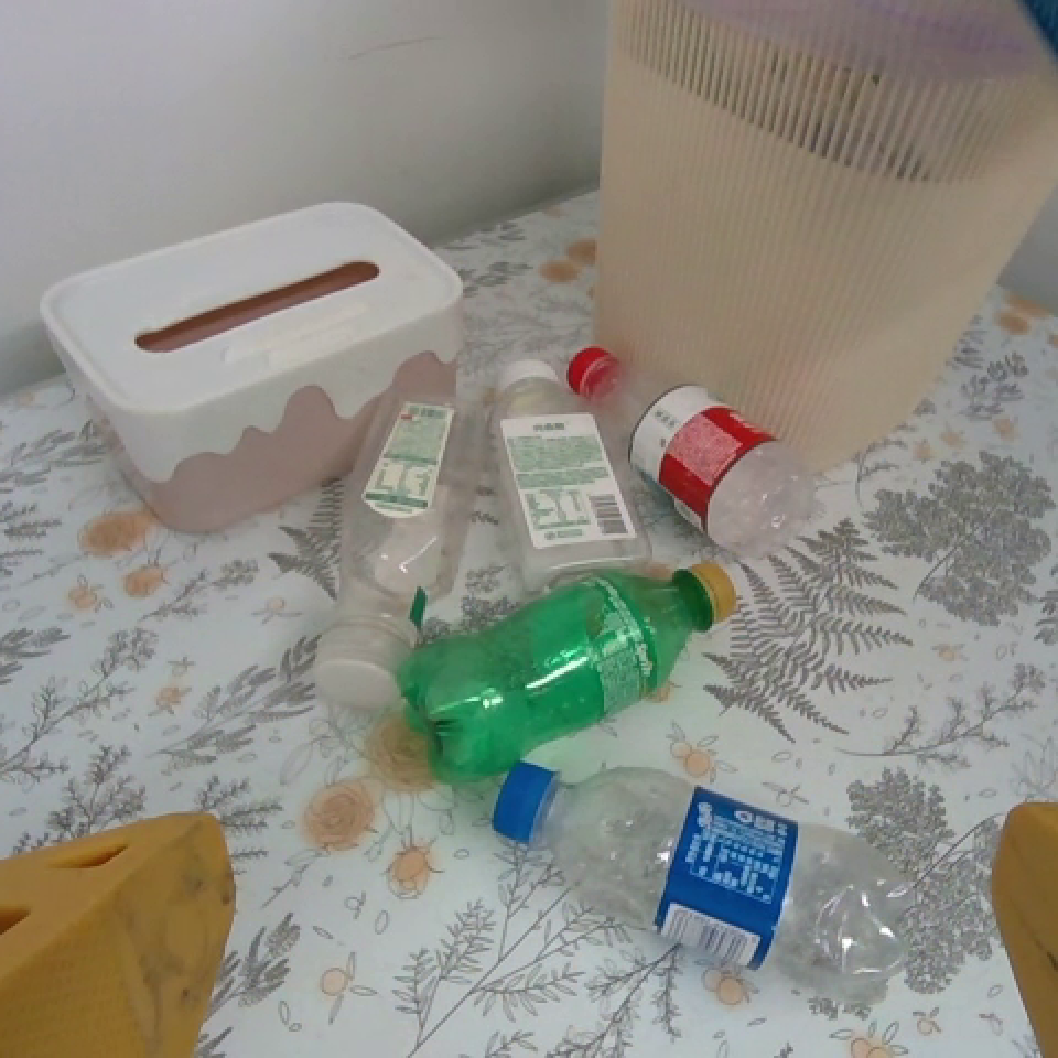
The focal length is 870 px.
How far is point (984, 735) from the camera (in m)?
0.426
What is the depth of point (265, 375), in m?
0.406
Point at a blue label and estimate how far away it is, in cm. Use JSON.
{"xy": [728, 876], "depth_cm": 30.9}
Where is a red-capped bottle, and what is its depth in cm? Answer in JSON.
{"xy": [732, 479], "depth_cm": 43.3}
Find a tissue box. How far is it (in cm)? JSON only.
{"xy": [234, 353], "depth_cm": 41.4}
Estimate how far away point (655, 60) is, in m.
0.419
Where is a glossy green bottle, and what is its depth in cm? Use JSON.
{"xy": [591, 649], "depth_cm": 36.3}
